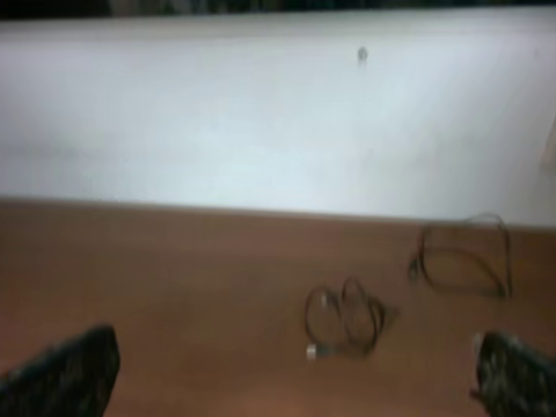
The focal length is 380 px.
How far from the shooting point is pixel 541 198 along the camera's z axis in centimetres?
70.5

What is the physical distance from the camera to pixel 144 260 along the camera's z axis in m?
0.739

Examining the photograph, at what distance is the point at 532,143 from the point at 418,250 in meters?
0.283

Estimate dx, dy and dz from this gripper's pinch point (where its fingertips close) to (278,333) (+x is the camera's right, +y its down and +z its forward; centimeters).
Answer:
(-0.4, 15.3, 47.4)

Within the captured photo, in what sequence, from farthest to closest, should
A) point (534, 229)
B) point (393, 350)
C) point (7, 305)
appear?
point (534, 229) > point (7, 305) > point (393, 350)

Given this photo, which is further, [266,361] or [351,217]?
[351,217]

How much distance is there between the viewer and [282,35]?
0.644m

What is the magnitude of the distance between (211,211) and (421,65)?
527mm

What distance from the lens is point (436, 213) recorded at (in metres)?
0.773

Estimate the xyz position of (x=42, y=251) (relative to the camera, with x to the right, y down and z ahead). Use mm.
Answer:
(-474, 88, 785)

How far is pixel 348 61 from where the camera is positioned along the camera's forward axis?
64.5 centimetres

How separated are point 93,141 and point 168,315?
18.09 inches

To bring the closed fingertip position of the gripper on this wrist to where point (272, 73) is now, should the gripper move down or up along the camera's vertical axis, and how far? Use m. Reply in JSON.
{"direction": "up", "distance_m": 0.280}

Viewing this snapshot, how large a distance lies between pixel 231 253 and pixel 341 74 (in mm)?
390

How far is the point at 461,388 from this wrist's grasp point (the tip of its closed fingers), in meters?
0.484

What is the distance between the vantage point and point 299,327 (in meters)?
0.576

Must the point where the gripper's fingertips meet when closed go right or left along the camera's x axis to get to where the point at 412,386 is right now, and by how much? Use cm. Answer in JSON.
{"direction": "right", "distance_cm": 17.1}

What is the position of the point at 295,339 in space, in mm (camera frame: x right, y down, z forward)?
(28, 195, 556)

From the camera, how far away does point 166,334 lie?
0.586 m

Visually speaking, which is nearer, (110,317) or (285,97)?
(110,317)

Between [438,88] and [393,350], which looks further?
[438,88]

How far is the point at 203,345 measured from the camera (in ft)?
1.841

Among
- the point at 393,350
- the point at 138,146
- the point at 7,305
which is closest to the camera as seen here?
the point at 393,350

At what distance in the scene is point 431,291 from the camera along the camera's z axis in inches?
24.09

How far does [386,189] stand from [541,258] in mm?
310

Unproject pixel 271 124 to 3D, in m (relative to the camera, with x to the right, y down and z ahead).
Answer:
(-0.011, -0.165, 0.741)

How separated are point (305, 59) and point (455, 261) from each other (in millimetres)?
454
